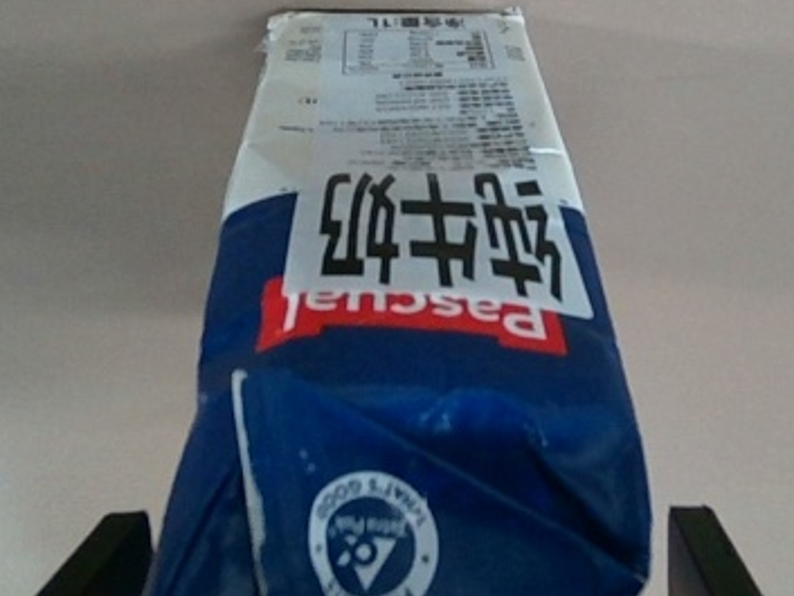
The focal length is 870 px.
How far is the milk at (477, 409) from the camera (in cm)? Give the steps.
Actual span ≈ 6.7 cm
Endpoints: (201, 348), (642, 447)
Apparent span = √((642 - 201)² + (447 - 348)²) = 452 px
Depth = focal length · actual span / apparent span = 870 · 6.7 / 452 = 12.9 cm
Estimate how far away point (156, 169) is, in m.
0.28
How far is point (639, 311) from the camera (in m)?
0.32
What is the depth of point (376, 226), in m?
0.15
